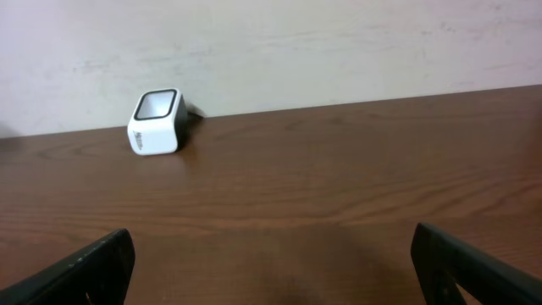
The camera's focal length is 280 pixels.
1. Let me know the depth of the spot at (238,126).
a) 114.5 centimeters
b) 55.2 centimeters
b
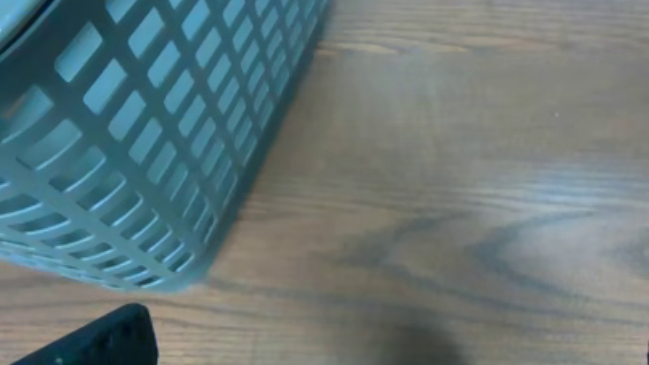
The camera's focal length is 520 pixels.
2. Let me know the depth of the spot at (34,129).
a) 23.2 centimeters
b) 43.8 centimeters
a
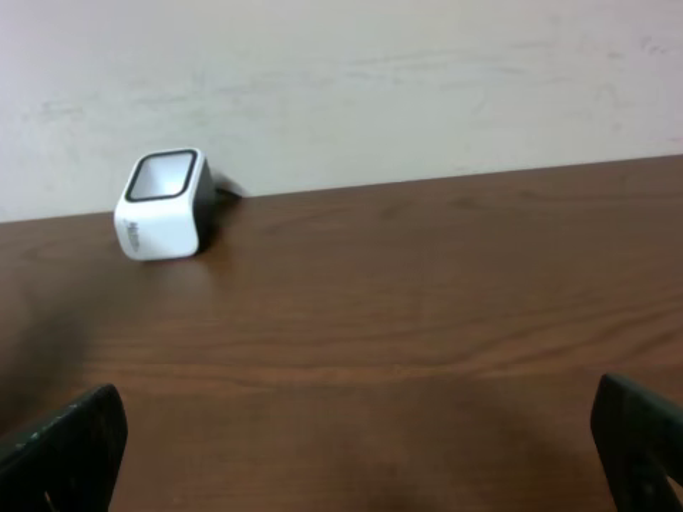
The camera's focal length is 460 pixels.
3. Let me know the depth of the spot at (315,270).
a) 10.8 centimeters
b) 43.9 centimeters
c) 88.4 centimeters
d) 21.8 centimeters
b
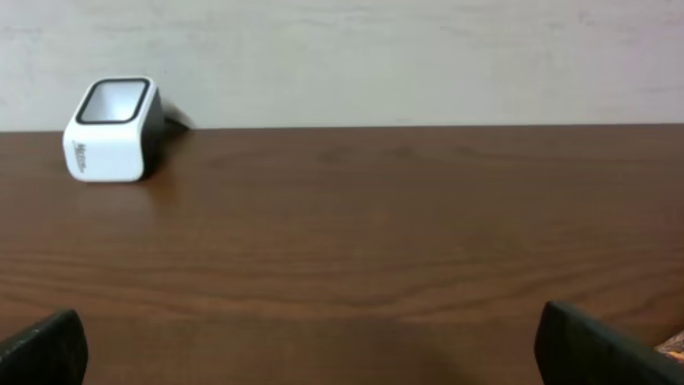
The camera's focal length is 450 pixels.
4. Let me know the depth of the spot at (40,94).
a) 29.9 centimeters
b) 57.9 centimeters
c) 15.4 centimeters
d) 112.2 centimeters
b
